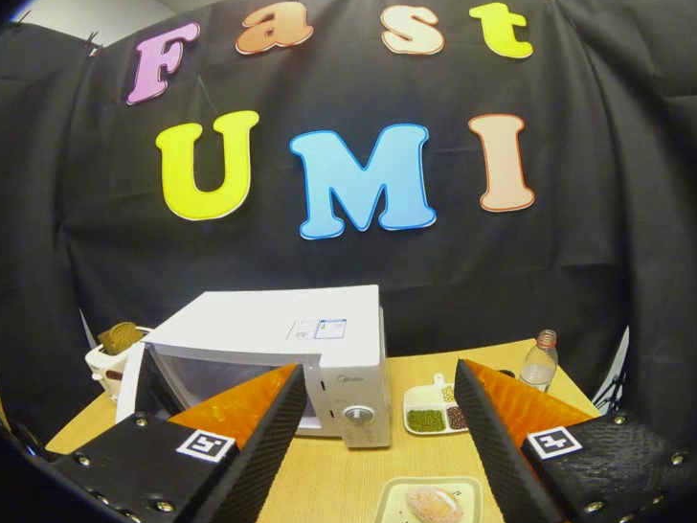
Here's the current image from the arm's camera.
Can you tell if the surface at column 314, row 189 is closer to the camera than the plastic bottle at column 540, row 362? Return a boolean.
false
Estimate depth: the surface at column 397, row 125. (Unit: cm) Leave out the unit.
68.5
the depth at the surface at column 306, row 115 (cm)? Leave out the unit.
69.1
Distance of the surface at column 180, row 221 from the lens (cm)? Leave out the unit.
75.8
